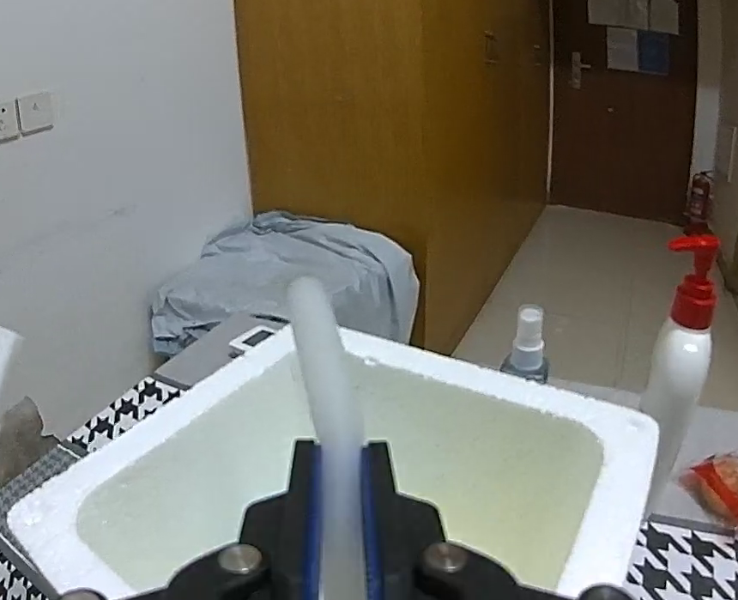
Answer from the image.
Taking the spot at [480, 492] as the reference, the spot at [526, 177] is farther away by 260.3 cm.
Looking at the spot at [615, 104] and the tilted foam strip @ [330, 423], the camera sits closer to the tilted foam strip @ [330, 423].
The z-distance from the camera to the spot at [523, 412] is 19.7 cm.
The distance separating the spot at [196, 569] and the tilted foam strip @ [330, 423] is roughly 5.9 cm.
